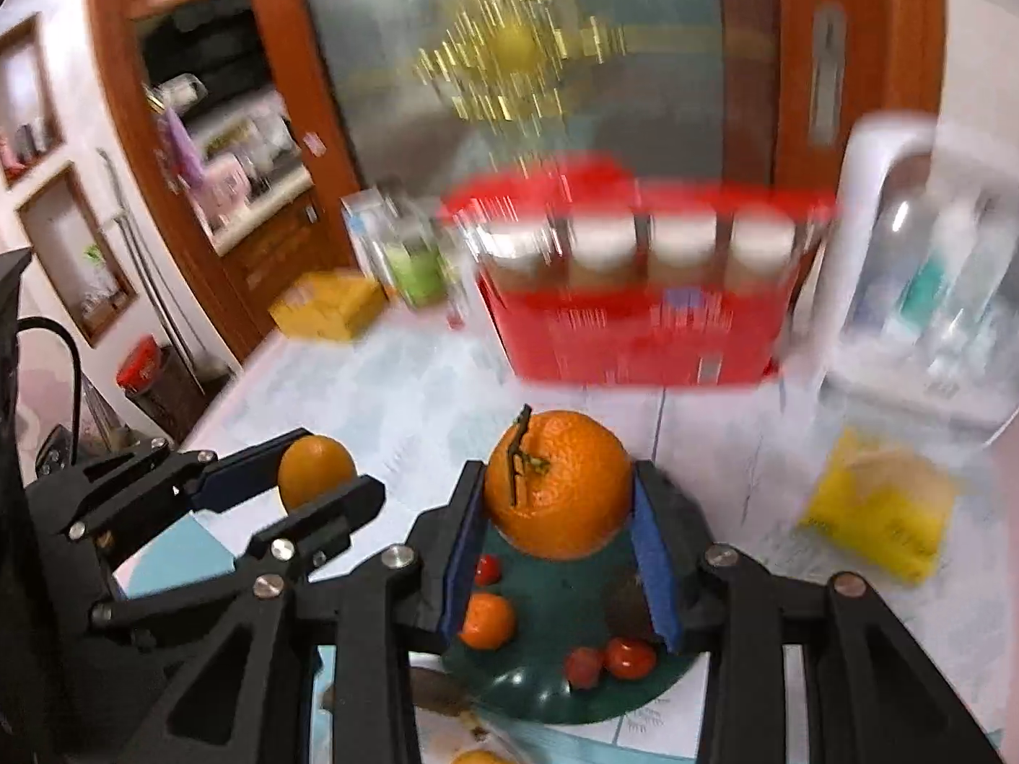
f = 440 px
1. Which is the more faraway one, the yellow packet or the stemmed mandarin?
yellow packet
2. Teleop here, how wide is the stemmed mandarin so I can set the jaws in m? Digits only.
0.038
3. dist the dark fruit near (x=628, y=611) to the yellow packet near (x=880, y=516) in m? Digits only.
0.210
